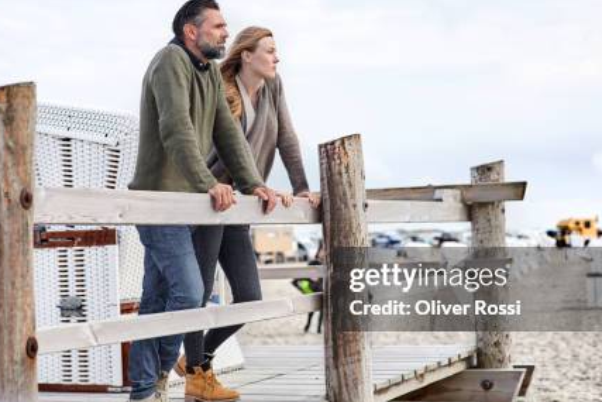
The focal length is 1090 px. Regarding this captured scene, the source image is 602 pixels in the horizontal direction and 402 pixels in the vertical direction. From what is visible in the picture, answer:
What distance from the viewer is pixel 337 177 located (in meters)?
5.12

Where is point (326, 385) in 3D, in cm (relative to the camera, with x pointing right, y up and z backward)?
(12, -88, -523)

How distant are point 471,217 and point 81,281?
2.78 metres

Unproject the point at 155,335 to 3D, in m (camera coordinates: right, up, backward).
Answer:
(-0.52, -0.48, -3.91)

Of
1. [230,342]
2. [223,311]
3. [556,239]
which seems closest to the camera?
[223,311]

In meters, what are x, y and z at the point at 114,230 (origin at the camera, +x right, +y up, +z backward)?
(-0.99, -0.16, -5.78)

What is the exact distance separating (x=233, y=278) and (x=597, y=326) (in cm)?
1459

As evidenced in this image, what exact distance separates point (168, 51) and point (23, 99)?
1.19 meters

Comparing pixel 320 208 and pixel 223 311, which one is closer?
pixel 223 311

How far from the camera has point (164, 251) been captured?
440 centimetres

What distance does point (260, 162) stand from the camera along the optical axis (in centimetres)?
539

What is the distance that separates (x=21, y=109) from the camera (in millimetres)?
3282

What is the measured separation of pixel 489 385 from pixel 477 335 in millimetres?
369

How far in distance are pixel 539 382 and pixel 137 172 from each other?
993 cm

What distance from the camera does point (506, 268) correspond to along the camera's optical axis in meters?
7.34

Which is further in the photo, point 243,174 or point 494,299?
point 494,299

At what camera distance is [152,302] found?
4625 millimetres

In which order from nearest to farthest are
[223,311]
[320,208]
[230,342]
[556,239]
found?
[223,311] < [320,208] < [230,342] < [556,239]

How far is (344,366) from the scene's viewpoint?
519cm

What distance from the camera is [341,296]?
5168 millimetres

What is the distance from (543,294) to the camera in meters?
25.5

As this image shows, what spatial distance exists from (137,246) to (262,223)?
1.77m

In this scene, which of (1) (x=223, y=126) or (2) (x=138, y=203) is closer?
(2) (x=138, y=203)
